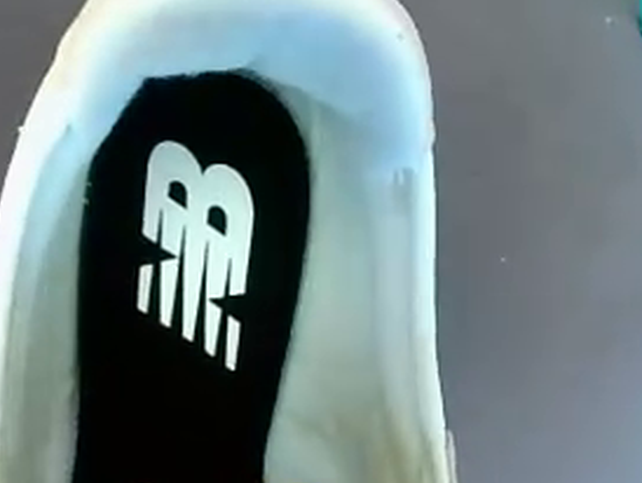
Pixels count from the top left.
The z-distance from the camera to the spot at pixel 554,474 is 0.232 meters.
The actual distance between the spot at pixel 554,474 and the spot at pixel 444,48 is close to 0.222 meters.
Between the spot at pixel 598,249 and the spot at pixel 310,329, the object deeper in the scene is the spot at pixel 598,249.
As the crow flies, the spot at pixel 310,329 to the spot at pixel 169,275 is 0.040 meters.
